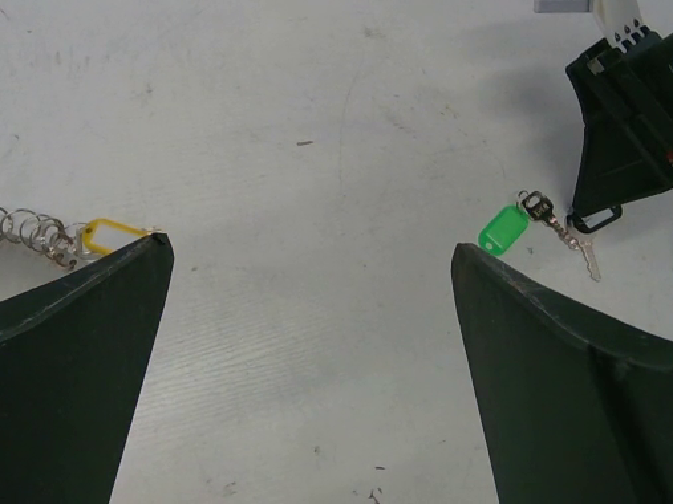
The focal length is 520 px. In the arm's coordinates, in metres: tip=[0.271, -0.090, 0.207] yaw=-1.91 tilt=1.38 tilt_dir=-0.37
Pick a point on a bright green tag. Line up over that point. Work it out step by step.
Bright green tag: at (507, 226)
Going straight down, the gripper lands at: (269, 366)
Gap right in the picture ≈ 0.169 m
Gap up in the picture ≈ 0.106 m
Picture right, in the arm's axes = (cos(yaw), sin(yaw)) = (cos(-1.91), sin(-1.91)) = (-0.333, -0.943)
Picture up, in the arm's axes = (-sin(yaw), cos(yaw)) = (0.943, -0.333)
Move = gap right × picture right + gap up × picture up = 0.169 × (-0.333, -0.943) + 0.106 × (0.943, -0.333) = (0.044, -0.195) m
Goal = tip + move = (0.271, -0.090) + (0.044, -0.195) = (0.315, -0.285) m
Length of the move = √(0.044² + (-0.195)²) = 0.200 m
Already lined up (within 0.02 m)? 0.200 ≥ 0.02, so no
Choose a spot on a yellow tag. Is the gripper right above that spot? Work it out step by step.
Yellow tag: at (104, 235)
Going straight down, the gripper lands at: (269, 366)
Gap right in the picture ≈ -0.113 m
Gap up in the picture ≈ 0.076 m
Picture right, in the arm's axes = (cos(yaw), sin(yaw)) = (cos(-1.91), sin(-1.91)) = (-0.333, -0.943)
Picture up, in the arm's axes = (-sin(yaw), cos(yaw)) = (0.943, -0.333)
Move = gap right × picture right + gap up × picture up = -0.113 × (-0.333, -0.943) + 0.076 × (0.943, -0.333) = (0.109, 0.081) m
Goal = tip + move = (0.271, -0.090) + (0.109, 0.081) = (0.380, -0.009) m
Length of the move = √(0.109² + 0.081²) = 0.136 m
Lined up (within 0.02 m)? 0.136 ≥ 0.02, so no
